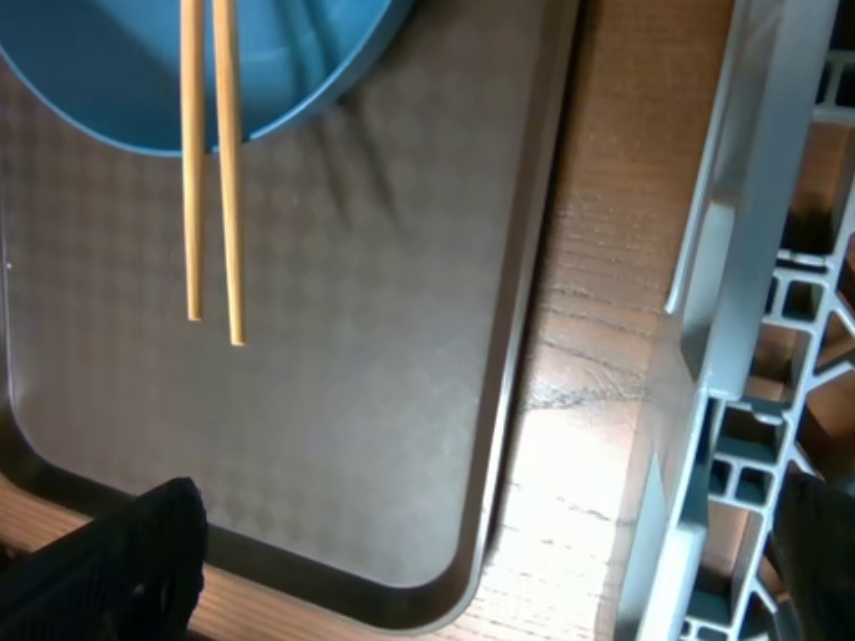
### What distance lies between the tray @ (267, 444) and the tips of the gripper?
21.4 centimeters

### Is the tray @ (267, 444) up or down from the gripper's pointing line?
Down

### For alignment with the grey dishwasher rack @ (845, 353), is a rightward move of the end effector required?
Yes

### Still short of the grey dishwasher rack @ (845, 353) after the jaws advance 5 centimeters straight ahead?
Yes

